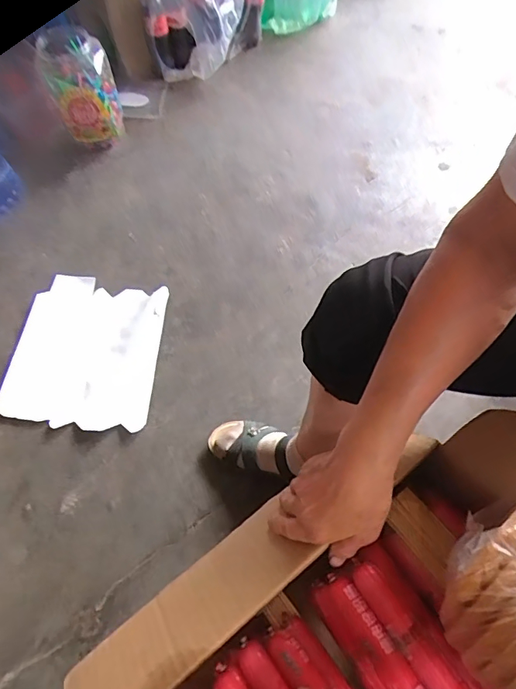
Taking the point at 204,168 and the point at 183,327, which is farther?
the point at 204,168

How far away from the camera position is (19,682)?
615mm

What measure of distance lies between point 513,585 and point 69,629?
610 millimetres

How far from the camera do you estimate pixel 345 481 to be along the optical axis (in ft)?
1.16

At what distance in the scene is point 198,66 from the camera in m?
1.10

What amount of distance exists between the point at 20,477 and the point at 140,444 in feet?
0.65

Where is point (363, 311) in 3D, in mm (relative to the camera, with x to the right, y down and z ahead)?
(94, -29, 397)

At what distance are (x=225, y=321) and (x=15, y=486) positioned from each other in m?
0.46

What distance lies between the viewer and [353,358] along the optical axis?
40.3 cm

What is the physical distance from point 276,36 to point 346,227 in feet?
1.97

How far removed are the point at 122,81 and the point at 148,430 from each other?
108.7cm

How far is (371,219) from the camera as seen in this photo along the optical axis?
100.0 cm

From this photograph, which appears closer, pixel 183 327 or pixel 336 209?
pixel 183 327

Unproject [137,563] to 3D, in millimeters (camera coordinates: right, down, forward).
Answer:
(-186, 337, 691)

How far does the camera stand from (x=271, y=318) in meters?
0.89

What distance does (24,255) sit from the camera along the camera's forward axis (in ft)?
3.07

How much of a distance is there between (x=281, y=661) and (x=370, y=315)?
0.31 metres

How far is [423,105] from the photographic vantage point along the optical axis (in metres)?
1.13

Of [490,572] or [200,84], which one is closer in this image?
[490,572]

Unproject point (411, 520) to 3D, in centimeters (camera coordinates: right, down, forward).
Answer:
(14.7, 16.9, 43.1)

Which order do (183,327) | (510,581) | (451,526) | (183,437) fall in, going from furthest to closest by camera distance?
(183,327)
(183,437)
(451,526)
(510,581)

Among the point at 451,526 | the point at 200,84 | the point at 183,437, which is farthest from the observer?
the point at 200,84

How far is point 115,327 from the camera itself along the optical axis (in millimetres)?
881
